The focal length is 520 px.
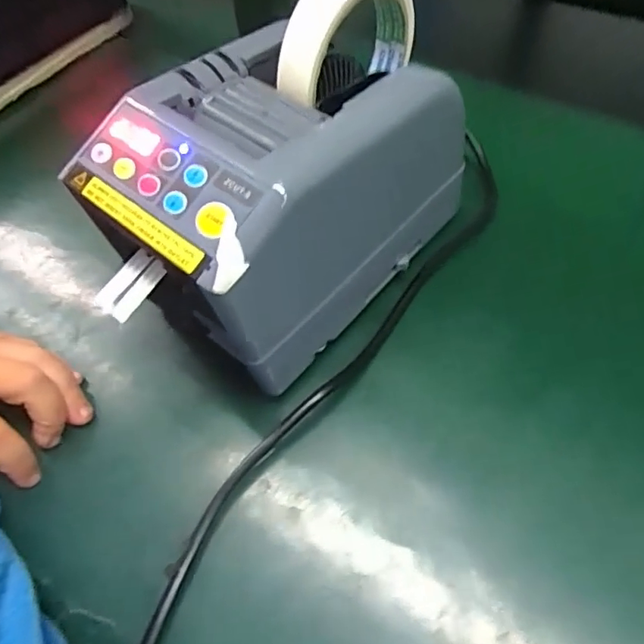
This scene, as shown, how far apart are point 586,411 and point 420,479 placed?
0.211 metres

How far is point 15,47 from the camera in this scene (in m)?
0.470

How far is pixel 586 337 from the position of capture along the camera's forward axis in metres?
0.548

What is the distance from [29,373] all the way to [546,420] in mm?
520

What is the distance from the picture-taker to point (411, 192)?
0.952 feet

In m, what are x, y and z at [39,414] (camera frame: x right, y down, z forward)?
(-0.151, 0.049, 0.276)

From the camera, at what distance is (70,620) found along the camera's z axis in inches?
9.72

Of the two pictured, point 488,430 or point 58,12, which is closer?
point 58,12

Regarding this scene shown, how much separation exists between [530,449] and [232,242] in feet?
1.689

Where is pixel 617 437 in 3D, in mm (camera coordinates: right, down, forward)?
(311, 122, 547)

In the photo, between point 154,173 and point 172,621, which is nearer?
point 154,173

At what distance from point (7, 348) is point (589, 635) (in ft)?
1.891

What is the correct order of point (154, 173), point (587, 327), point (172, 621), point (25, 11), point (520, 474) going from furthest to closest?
point (520, 474)
point (587, 327)
point (25, 11)
point (172, 621)
point (154, 173)

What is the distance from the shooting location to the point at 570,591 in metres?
0.541

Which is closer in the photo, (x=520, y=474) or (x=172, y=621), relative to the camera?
(x=172, y=621)

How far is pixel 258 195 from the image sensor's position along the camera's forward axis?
0.205 meters

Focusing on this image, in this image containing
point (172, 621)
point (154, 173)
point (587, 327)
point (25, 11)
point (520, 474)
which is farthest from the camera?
point (520, 474)

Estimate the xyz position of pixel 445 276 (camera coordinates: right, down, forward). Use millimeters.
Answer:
(138, -51, 584)

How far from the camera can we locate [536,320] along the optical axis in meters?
0.568

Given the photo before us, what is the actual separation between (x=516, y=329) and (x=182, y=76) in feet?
1.496

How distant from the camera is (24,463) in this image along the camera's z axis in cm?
27.4

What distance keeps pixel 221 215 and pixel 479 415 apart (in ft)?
1.658

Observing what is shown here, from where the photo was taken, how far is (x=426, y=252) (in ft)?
1.148
